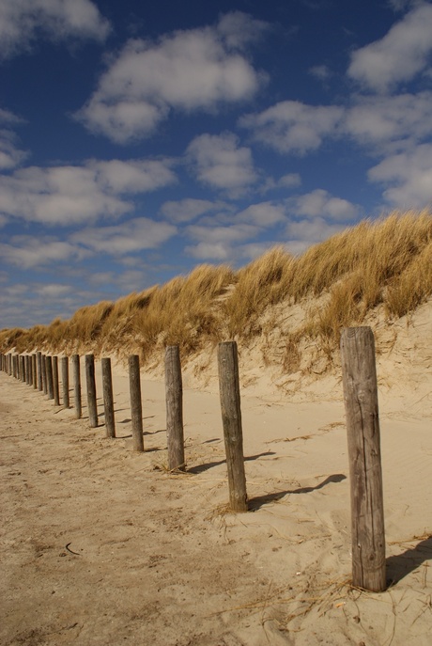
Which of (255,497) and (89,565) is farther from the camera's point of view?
(255,497)

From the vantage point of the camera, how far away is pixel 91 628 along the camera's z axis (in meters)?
2.84

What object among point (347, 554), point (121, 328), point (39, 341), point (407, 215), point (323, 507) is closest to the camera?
point (347, 554)

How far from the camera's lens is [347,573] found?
3.18 metres

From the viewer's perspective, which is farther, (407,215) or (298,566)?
(407,215)

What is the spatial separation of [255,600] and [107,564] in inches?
49.8

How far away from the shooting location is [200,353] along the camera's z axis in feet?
42.6

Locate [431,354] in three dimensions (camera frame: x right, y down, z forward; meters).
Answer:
(3.69, 0.53, 8.09)

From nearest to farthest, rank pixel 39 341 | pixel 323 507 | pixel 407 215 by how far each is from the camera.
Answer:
pixel 323 507, pixel 407 215, pixel 39 341

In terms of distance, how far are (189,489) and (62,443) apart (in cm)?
396

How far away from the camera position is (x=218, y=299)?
14336 mm

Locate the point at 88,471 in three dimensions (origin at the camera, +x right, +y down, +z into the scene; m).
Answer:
(-1.72, 2.00, 6.39)

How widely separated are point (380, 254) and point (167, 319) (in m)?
7.40

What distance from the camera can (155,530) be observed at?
4227 millimetres

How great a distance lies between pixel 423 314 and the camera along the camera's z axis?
8562mm

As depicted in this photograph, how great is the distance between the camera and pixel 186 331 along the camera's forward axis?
13.8 meters

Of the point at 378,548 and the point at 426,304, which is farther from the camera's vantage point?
the point at 426,304

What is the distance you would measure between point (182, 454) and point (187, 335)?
7.86 meters

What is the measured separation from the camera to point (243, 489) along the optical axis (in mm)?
4438

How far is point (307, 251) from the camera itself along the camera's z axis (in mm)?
12492

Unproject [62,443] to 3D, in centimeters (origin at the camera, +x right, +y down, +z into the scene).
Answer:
(-273, 213, 839)

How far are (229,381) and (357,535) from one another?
6.56ft

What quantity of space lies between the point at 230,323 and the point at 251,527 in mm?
8549
